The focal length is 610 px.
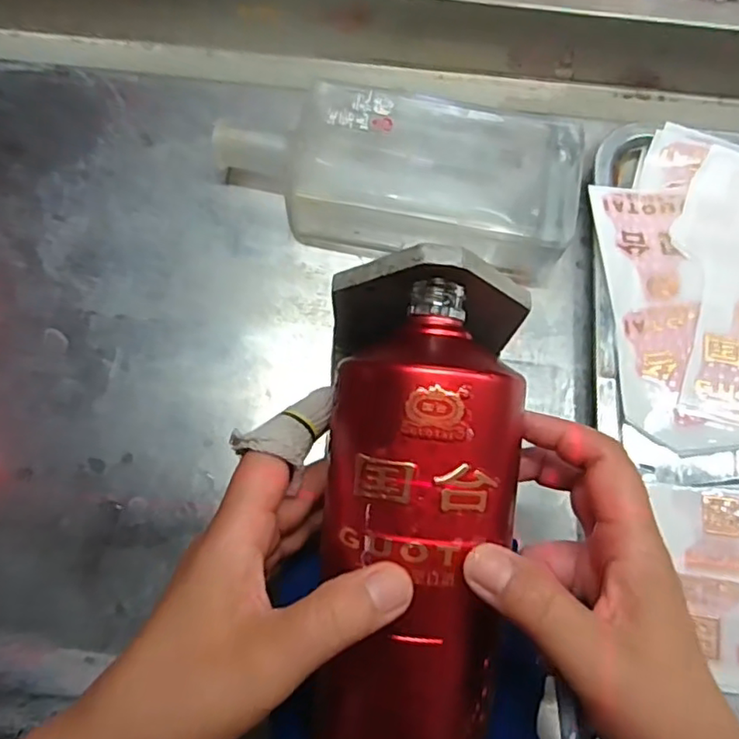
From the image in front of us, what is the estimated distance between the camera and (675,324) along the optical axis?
385 millimetres

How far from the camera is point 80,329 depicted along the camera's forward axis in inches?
15.01

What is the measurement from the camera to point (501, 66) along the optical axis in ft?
1.53

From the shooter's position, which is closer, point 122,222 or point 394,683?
point 394,683

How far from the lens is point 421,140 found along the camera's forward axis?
14.61 inches

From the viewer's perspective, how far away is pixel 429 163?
367 millimetres

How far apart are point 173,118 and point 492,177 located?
0.764ft

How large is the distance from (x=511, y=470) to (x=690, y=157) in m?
0.29

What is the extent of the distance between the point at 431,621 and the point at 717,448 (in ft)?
0.76

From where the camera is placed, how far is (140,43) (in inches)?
18.64

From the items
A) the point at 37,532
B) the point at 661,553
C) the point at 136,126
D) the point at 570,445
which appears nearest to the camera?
the point at 661,553

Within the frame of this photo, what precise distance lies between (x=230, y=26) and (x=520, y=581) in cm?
43.8

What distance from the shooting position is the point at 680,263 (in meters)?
0.40

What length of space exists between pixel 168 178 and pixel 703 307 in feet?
1.19

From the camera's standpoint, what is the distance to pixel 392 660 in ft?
0.81

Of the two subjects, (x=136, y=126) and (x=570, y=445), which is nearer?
(x=570, y=445)

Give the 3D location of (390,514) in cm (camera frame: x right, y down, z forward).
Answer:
(0.8, 5.5, 23.1)

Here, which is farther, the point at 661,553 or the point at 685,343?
the point at 685,343

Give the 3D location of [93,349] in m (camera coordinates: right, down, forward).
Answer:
(-0.170, -0.012, 0.376)

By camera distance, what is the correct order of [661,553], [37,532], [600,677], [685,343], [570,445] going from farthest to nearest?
[685,343], [37,532], [570,445], [661,553], [600,677]

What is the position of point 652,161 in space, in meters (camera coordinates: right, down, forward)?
(0.191, -0.141, 0.411)

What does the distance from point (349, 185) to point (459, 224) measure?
0.228 feet

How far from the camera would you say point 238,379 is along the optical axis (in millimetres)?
378
